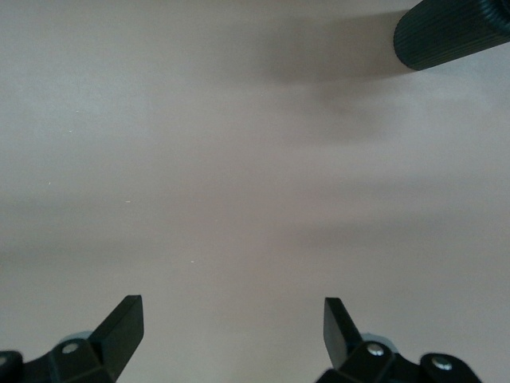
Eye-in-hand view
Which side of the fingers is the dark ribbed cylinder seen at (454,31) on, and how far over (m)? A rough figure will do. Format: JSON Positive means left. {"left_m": -0.25}
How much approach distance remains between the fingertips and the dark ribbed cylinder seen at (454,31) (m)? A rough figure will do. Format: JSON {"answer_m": 0.23}
